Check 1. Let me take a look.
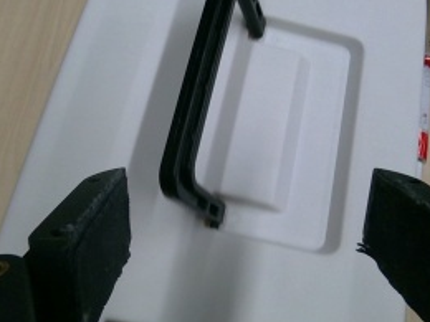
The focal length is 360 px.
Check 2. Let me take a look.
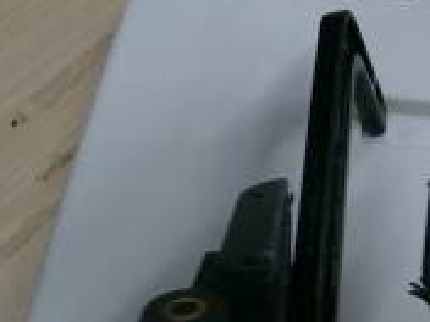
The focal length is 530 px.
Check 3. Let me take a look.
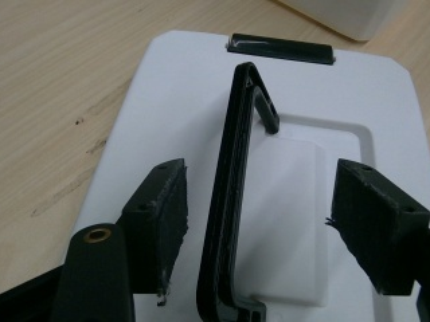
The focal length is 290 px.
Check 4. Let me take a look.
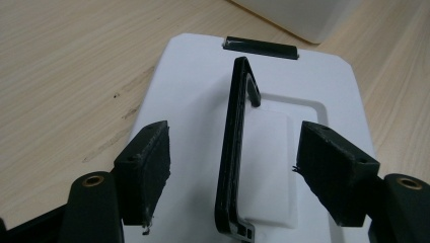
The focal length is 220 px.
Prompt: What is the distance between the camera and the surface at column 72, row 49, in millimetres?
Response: 228 millimeters

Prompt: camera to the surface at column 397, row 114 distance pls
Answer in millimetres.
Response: 211 millimeters

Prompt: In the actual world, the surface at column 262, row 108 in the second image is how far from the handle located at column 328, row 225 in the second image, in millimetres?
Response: 80 millimeters

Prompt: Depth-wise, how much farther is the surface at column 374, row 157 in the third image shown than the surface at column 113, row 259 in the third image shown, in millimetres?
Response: 90 millimeters

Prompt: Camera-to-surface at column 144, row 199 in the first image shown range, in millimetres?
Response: 149 millimeters

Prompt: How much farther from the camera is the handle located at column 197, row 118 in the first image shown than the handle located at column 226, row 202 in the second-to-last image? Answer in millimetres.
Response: 22 millimeters

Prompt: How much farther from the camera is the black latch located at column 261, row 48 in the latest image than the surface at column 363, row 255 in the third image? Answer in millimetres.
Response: 124 millimeters

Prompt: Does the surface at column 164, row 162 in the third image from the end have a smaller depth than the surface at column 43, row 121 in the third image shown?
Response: yes

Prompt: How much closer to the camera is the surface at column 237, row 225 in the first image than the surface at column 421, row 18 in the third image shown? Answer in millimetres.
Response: 88 millimeters

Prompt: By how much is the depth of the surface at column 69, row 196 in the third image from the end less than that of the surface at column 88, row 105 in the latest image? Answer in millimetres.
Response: 33 millimeters

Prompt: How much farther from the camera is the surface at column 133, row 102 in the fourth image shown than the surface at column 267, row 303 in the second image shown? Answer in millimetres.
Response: 124 millimeters

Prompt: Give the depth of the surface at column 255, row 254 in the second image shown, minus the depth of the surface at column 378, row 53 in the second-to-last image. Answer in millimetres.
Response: -147 millimeters

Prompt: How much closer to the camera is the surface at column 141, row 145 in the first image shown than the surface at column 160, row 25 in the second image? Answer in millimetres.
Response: 27 millimeters

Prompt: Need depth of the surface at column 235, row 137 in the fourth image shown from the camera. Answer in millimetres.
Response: 112 millimeters

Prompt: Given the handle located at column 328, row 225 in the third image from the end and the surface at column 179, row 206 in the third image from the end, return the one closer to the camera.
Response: the handle located at column 328, row 225 in the third image from the end

